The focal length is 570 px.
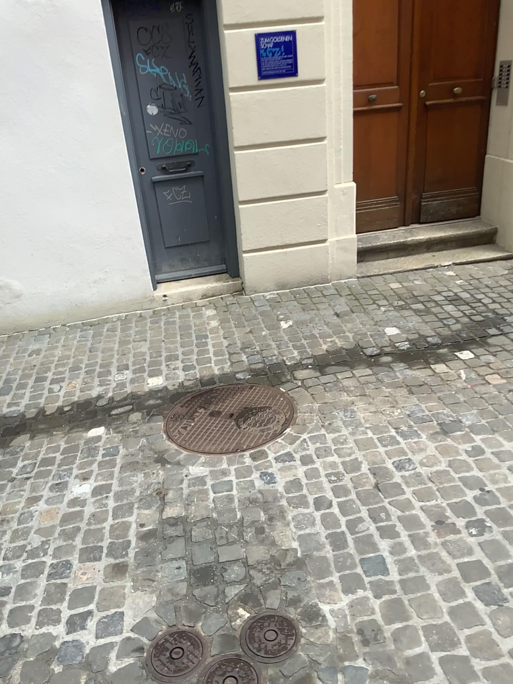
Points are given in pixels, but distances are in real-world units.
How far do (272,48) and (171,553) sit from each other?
320cm

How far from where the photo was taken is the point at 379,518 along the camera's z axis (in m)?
2.18

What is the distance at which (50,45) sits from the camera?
3543 mm

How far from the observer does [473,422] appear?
272cm

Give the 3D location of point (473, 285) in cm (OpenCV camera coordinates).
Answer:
(166, -37, 435)

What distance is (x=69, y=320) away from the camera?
428 centimetres

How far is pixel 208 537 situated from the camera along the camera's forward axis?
2.19 m

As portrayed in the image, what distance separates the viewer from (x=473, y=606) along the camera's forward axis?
1783 mm

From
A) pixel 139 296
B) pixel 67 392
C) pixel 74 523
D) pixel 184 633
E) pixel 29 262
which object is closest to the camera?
pixel 184 633

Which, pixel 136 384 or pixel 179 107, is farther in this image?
pixel 179 107

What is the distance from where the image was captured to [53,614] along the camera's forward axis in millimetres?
1927

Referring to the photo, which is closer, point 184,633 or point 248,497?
point 184,633

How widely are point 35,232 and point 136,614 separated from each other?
9.56ft

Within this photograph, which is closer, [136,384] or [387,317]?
[136,384]

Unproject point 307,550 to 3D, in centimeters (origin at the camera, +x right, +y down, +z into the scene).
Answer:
(19, 79, 208)

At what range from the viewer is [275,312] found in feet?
13.6

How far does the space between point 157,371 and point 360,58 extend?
3.20 m

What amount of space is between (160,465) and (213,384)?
772 millimetres

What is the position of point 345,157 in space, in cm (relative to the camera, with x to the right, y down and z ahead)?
(67, -132, 424)

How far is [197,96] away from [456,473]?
3113mm

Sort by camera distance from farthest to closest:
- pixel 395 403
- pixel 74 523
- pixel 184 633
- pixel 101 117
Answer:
pixel 101 117 > pixel 395 403 > pixel 74 523 > pixel 184 633

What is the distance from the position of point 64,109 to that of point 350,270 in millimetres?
2403

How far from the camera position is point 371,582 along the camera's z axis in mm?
1914
